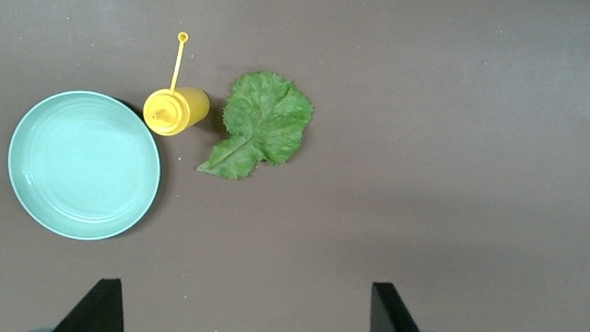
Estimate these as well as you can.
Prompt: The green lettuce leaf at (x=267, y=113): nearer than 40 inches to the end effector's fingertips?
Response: yes

